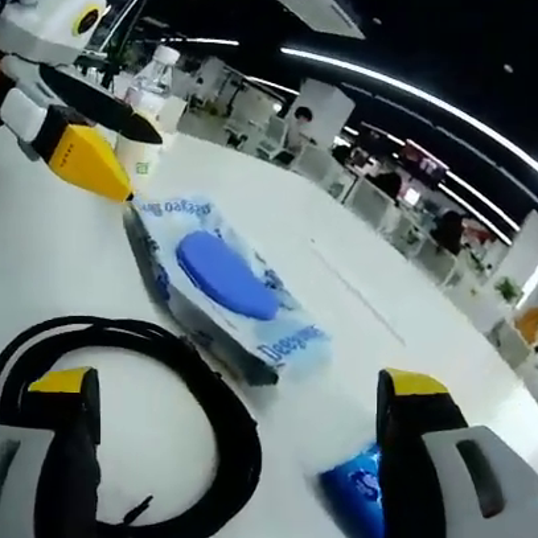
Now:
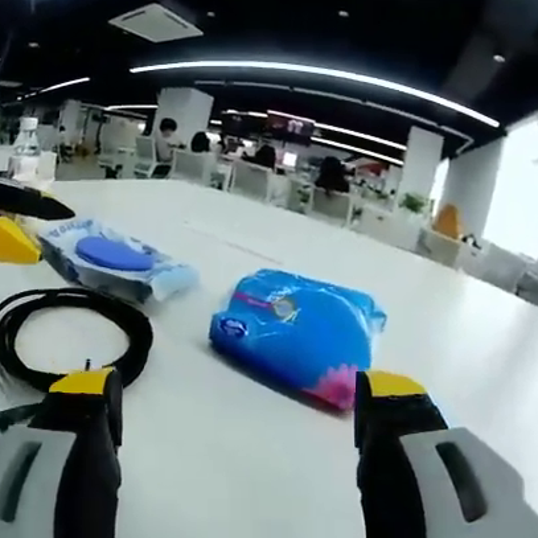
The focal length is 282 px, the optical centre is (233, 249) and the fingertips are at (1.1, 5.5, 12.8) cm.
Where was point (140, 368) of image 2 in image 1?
[222, 523]
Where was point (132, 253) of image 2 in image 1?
[251, 280]
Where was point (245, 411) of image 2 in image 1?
out of view
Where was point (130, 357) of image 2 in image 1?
[208, 506]
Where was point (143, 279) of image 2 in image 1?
[267, 357]
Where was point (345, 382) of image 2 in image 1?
out of view
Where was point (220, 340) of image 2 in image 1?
[342, 489]
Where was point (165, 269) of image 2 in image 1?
[298, 339]
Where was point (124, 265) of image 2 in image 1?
[238, 303]
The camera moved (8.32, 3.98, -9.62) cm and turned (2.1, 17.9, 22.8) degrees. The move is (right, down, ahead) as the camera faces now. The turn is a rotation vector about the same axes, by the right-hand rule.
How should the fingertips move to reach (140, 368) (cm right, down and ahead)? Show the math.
Same point in image 1: (222, 523)
Lens distortion: too large to triangulate
Depth by eye ≈ 17.7 cm
Right of the camera ≈ -6.5 cm
Down from the camera ≈ 8.3 cm
Offset = (right, down, depth) - fingertips = (-6.5, 8.3, 17.7) - (1.1, 5.5, 12.8) = (-7.6, 2.8, 4.9) cm
Between the fingers? no
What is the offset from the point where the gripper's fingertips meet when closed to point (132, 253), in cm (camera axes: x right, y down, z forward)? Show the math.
Same point in image 1: (251, 280)
Lens distortion: too large to triangulate
Depth by eye ≈ 34.2 cm
Right of the camera ≈ -12.8 cm
Down from the camera ≈ 0.5 cm
Offset = (right, down, depth) - fingertips = (-12.8, 0.5, 34.2) - (1.1, 5.5, 12.8) = (-13.9, -5.0, 21.4) cm
Between the fingers? no
